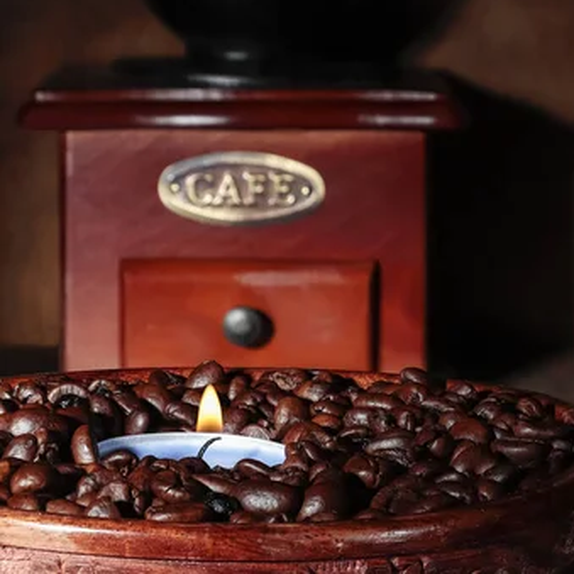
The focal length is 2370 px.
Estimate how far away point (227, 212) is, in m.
0.698
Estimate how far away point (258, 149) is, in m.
0.698
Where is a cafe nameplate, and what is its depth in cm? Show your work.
Pixel: (241, 188)
Opposite edges: (160, 188), (324, 188)
Size in the image = 324 - 160 = 164 px
True size ≈ 4.8 cm
Depth = focal length × true size / size in the image = 2370 × 4.8 / 164 = 69.4 cm
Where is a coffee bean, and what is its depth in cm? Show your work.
Pixel: (180, 513)
Opposite edges: (144, 515), (210, 512)
Size in the image = √((210 - 144)² + (515 - 512)²) = 66 px
True size ≈ 1.2 cm
Depth = focal length × true size / size in the image = 2370 × 1.2 / 66 = 43.1 cm
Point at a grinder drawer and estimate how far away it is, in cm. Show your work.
Pixel: (249, 314)
Opposite edges: (124, 314), (375, 314)
Size in the image = 375 - 124 = 251 px
True size ≈ 7.4 cm
Depth = focal length × true size / size in the image = 2370 × 7.4 / 251 = 69.9 cm
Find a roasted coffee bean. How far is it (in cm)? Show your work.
Pixel: (268, 496)
Opposite edges: (234, 495), (300, 500)
Size in the image = √((300 - 234)² + (500 - 495)²) = 66 px
True size ≈ 1.2 cm
Depth = focal length × true size / size in the image = 2370 × 1.2 / 66 = 43.1 cm
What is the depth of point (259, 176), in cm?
69.9
